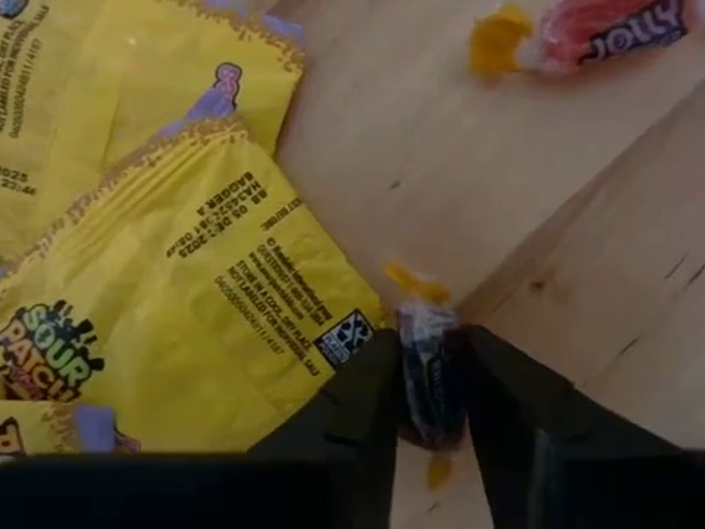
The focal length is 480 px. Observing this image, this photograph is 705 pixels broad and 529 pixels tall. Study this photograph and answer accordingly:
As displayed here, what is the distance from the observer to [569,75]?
0.102 meters

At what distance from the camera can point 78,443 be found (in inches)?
4.07

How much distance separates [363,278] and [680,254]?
0.233 feet

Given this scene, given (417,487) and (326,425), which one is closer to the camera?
(326,425)

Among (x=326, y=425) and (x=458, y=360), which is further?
(x=458, y=360)

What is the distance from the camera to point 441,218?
0.107 m

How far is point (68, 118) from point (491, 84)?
0.093 meters

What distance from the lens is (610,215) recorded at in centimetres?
10.3

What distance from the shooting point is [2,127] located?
0.349 feet

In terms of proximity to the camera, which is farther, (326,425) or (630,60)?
(630,60)

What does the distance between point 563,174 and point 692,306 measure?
42 millimetres

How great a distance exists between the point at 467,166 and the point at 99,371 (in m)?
0.092

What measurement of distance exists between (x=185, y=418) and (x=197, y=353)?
15mm

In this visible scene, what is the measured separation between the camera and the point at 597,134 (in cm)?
10.2

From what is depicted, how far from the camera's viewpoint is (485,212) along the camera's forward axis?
106 mm

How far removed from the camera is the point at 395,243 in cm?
10.9

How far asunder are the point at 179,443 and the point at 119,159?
6.3cm

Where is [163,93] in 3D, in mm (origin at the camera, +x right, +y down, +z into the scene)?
(-41, -37, 105)

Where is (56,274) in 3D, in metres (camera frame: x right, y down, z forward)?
(-0.064, 0.002, 0.107)

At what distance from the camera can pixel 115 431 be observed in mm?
105

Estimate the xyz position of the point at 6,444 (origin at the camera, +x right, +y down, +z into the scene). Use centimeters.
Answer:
(-7.1, 3.7, 10.0)
